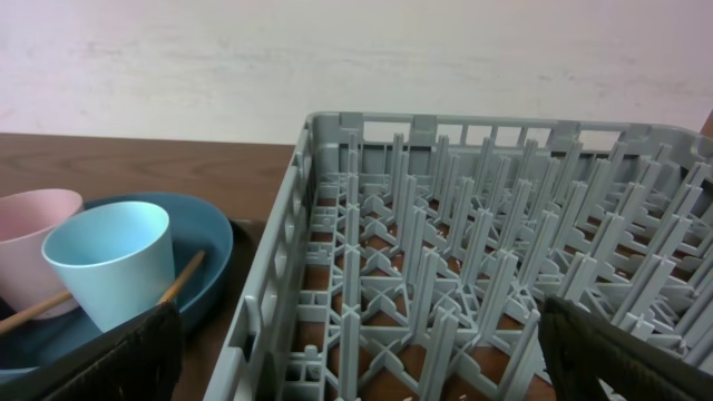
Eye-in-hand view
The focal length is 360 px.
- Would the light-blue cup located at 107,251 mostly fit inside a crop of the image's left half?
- Yes.
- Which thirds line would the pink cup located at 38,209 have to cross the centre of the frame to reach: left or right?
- Right.
